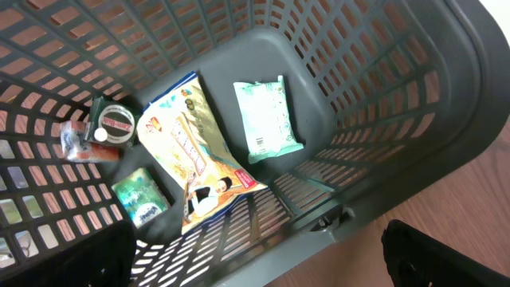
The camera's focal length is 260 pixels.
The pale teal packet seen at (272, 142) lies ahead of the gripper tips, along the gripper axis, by 27.5 cm.
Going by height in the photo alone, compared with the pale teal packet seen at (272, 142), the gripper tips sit lower.
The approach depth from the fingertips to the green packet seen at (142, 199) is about 22.9 cm.
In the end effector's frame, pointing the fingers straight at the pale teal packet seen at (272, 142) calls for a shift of 2.2 cm to the right and 9.5 cm down.
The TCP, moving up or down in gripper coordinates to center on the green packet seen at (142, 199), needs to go 16.5 cm down.
